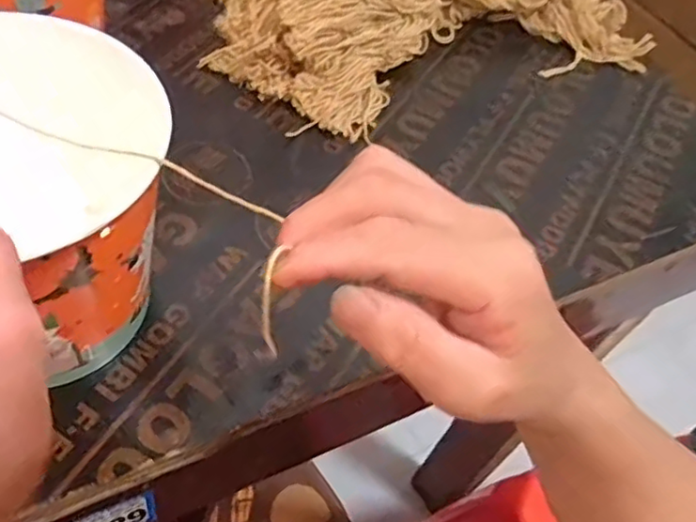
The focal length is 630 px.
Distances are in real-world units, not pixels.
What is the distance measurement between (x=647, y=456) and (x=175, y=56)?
0.431 meters

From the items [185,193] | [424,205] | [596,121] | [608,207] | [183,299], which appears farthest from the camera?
[596,121]

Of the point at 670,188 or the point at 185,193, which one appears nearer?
the point at 185,193

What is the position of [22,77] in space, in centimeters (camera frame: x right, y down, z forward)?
(-15.9, -9.0, 28.7)

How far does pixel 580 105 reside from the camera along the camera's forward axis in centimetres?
54.4

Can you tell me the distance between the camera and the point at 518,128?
0.519 meters

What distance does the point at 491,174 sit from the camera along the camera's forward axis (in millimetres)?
485

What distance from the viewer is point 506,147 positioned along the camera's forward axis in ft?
1.658

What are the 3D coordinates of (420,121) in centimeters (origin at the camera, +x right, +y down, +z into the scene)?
(5.3, -10.9, 50.9)

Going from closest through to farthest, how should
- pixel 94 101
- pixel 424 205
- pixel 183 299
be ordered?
pixel 424 205 < pixel 94 101 < pixel 183 299

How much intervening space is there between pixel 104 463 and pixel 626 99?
1.603 ft

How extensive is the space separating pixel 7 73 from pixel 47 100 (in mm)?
28

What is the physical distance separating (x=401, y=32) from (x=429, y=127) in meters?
0.089

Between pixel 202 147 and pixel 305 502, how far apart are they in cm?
34.5

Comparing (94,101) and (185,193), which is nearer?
(94,101)

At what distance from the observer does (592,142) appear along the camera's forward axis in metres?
0.523

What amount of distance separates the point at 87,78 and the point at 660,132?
1.463 feet

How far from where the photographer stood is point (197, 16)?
548 millimetres

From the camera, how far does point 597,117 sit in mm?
539

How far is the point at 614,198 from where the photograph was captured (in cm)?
48.4

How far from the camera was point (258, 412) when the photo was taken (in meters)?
0.341

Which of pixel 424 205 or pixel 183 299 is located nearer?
pixel 424 205

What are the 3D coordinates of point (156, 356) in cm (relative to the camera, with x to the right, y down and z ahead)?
(-11.1, 5.5, 34.9)
